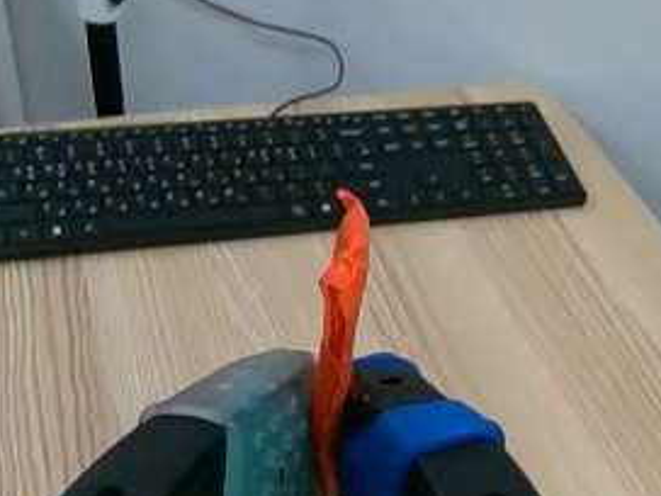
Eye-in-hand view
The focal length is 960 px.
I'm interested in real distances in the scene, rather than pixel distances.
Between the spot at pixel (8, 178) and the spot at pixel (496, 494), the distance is 60.3 centimetres.
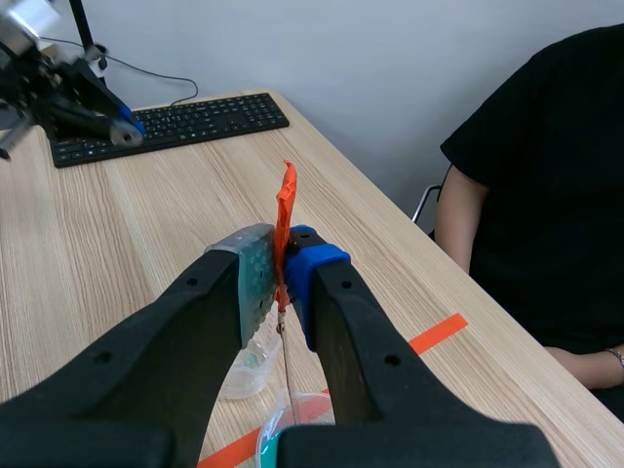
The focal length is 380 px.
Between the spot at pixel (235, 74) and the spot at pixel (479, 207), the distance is 60.5 centimetres.
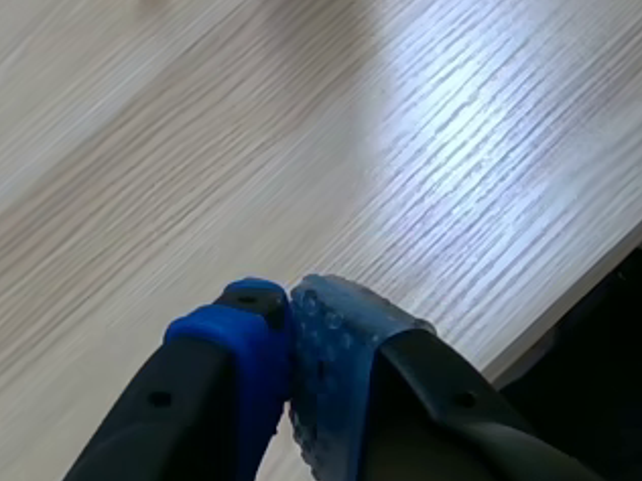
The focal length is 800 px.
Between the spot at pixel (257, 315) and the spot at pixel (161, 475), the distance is 3.7 centimetres.
